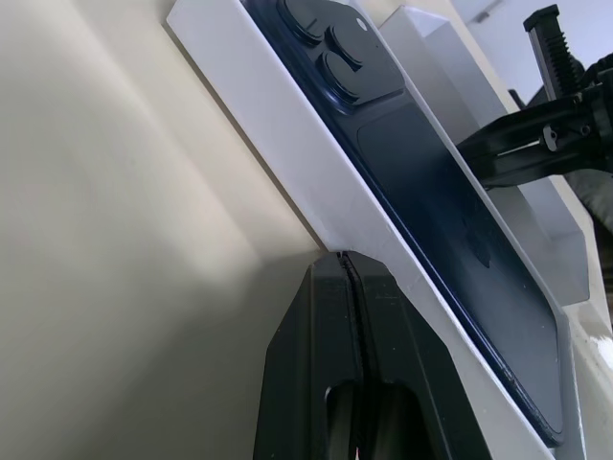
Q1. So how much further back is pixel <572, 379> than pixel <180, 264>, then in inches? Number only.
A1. 1.8

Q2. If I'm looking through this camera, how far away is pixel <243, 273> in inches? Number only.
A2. 3.7

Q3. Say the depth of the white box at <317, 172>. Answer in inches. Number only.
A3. 3.8

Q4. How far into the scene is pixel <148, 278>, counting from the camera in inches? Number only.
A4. 3.0

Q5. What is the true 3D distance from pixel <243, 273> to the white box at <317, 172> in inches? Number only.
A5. 1.2

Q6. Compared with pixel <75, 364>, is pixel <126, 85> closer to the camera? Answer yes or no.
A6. no

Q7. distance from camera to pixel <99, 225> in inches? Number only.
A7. 2.9

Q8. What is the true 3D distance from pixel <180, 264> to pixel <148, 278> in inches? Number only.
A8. 0.3

